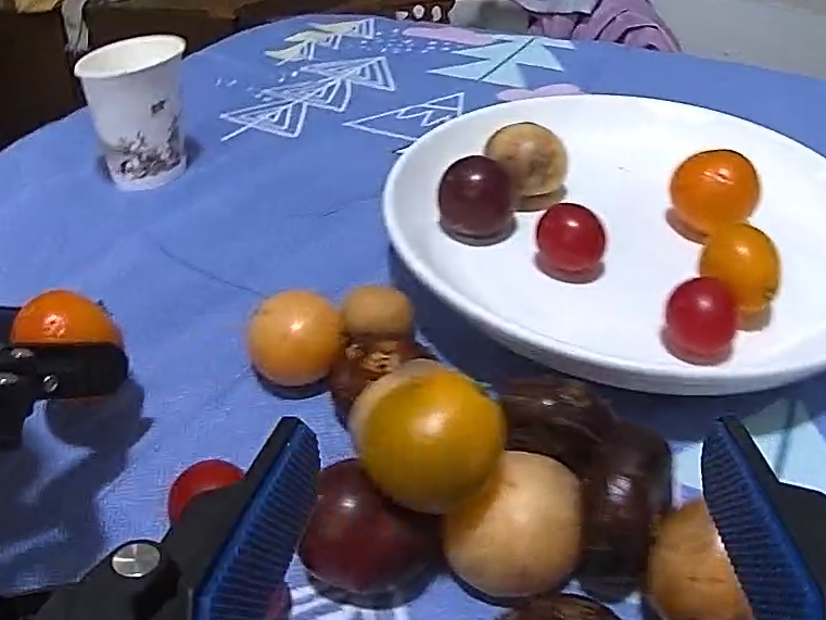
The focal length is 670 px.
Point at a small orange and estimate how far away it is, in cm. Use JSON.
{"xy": [716, 187], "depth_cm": 31.7}
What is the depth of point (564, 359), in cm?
22.5
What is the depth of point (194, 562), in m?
0.074
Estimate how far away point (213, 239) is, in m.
0.332
